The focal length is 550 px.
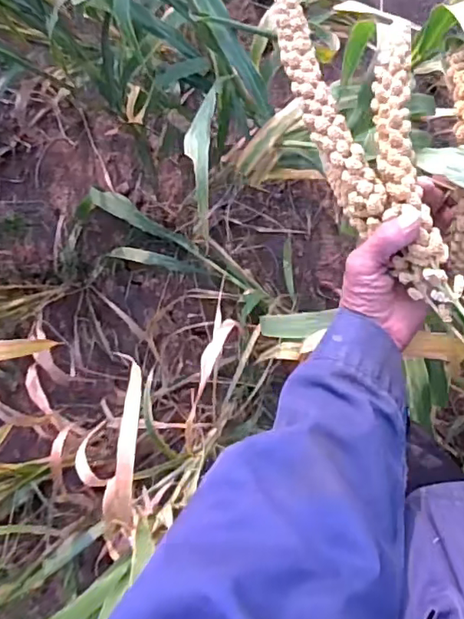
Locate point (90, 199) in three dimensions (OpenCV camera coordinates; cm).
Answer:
(-29.4, -24.0, 119.6)

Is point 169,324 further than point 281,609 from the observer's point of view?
Yes

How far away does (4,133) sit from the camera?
127.7cm

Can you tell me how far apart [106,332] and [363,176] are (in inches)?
37.31

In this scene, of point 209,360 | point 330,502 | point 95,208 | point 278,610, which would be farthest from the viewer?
point 95,208

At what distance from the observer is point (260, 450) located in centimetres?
37.0

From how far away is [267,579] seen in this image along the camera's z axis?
30.6 cm

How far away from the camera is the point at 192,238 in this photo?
1.213 m

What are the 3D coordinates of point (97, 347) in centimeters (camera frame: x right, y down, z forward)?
(-28.1, 7.1, 126.8)

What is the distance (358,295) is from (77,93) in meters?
1.015

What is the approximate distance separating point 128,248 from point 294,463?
93.3cm

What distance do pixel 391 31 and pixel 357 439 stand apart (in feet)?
1.030

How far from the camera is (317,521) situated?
331 millimetres

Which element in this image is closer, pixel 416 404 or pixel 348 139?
pixel 348 139

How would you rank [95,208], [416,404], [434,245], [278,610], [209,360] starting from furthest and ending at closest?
1. [95,208]
2. [416,404]
3. [209,360]
4. [434,245]
5. [278,610]

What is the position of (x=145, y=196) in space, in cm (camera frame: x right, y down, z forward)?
(-18.5, -25.2, 122.0)

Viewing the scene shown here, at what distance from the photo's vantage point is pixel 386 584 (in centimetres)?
33.2

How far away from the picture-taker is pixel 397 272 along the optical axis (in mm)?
414

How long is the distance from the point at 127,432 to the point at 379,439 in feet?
0.753

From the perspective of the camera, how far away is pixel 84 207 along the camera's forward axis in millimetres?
1205

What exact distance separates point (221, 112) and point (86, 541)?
2.061 feet

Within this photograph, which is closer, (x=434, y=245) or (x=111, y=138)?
(x=434, y=245)

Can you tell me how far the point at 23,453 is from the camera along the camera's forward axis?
133.6cm
